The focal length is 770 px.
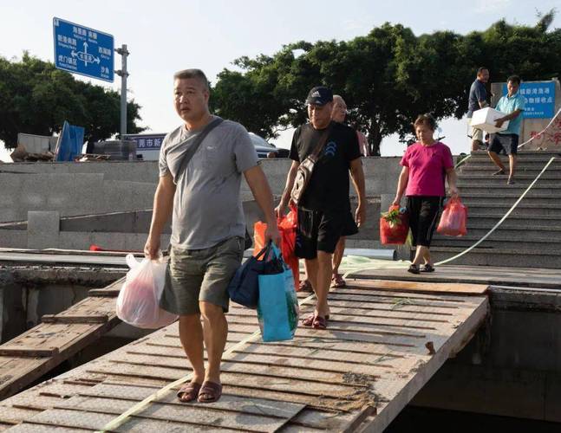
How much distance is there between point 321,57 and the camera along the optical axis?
37.3 meters

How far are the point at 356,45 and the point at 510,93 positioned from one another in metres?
25.1

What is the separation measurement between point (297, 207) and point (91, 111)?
1810 inches

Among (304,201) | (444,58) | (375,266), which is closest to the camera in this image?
(304,201)

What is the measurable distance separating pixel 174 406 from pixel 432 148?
13.7ft

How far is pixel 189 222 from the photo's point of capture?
421 centimetres

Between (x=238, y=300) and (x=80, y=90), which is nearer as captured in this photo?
(x=238, y=300)

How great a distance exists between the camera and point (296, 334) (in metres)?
5.47

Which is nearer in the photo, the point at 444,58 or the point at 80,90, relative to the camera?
the point at 444,58

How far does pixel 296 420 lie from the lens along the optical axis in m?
3.92

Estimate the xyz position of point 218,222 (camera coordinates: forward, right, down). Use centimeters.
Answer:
(418, -34, 3)

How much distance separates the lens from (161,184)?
443 cm

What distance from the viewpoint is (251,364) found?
4.88 meters

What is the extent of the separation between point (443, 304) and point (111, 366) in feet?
8.92

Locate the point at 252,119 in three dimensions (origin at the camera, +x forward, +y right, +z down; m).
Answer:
(40.56, -1.47, -5.12)

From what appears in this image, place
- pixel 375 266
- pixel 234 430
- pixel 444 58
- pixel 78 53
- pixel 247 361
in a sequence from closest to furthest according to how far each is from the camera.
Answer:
pixel 234 430
pixel 247 361
pixel 375 266
pixel 78 53
pixel 444 58

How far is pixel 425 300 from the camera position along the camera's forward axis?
20.8ft

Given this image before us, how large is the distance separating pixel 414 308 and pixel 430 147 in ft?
6.34

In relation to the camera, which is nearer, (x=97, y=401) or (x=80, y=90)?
(x=97, y=401)

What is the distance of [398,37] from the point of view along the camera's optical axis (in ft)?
117

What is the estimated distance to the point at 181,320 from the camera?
4285 millimetres

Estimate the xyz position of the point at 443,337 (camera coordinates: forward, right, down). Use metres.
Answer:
(5.20, 1.11, 0.82)

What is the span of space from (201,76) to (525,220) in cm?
765
